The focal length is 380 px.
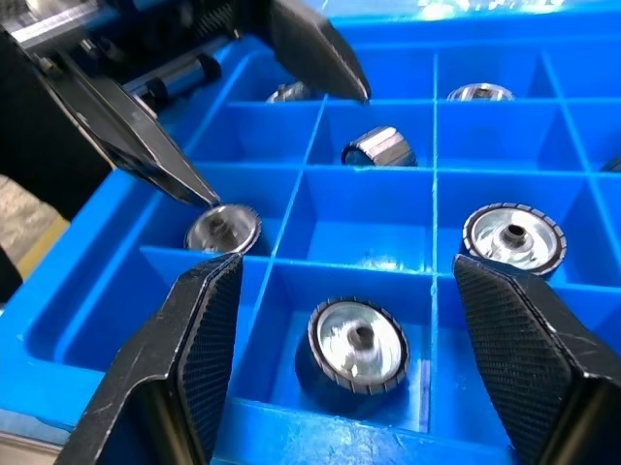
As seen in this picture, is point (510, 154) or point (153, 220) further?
point (510, 154)

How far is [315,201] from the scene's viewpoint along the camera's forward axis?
17.6 centimetres

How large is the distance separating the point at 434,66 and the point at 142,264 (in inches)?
6.95

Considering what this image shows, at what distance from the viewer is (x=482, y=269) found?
0.090 m

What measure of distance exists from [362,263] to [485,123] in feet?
0.292

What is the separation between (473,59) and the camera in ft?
0.646

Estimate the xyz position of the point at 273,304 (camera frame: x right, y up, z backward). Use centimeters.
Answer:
(-1.1, -2.5, -13.5)

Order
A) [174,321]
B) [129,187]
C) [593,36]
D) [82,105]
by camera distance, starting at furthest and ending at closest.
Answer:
[593,36] > [129,187] > [82,105] > [174,321]

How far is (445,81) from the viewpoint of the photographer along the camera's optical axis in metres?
0.206

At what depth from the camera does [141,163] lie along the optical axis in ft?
0.381

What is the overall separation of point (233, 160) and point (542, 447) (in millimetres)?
180

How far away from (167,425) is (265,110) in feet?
0.544

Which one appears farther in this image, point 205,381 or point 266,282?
point 266,282

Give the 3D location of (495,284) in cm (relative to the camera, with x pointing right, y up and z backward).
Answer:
(4.2, -1.1, -8.3)

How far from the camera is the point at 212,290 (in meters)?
0.078

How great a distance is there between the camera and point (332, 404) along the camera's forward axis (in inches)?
4.72

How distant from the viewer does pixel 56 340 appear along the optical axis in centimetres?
11.3
